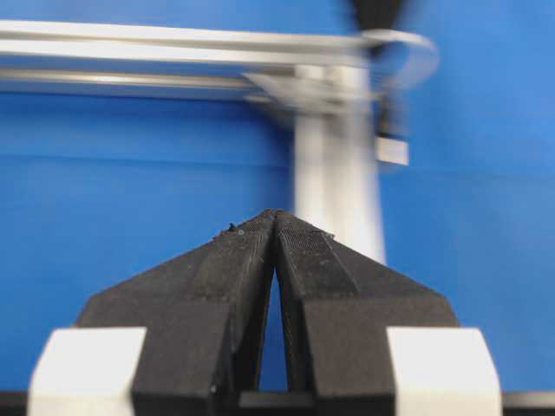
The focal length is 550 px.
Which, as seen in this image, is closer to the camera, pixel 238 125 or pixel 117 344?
pixel 117 344

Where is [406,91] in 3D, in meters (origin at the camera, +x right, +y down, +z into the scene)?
(0.090, -0.073, 0.356)

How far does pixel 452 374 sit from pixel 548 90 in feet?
1.19

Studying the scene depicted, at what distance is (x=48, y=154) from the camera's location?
0.30 meters

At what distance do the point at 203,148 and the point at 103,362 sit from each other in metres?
0.26

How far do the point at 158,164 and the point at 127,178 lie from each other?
0.063ft

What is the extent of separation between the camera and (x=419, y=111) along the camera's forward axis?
13.61 inches

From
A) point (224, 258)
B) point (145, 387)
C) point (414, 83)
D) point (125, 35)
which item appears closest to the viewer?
point (145, 387)

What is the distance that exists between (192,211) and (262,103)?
8.3cm

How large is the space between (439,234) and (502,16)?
0.757 ft

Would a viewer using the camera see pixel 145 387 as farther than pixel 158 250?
No

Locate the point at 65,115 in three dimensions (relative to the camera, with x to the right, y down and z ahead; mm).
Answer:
(-118, -52, 321)

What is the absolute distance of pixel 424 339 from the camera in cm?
6.7

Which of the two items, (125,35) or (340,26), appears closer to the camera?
(125,35)

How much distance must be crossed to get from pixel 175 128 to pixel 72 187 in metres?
0.07

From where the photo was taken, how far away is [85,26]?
0.32 m

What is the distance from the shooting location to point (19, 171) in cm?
29.2

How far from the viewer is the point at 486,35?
404mm

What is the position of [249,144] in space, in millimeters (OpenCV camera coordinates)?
(-10, -35, 318)

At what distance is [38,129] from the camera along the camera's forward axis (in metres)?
0.31

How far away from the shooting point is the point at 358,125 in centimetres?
29.0

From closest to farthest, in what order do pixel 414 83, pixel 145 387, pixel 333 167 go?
pixel 145 387 → pixel 333 167 → pixel 414 83

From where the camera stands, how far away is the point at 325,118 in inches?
11.67
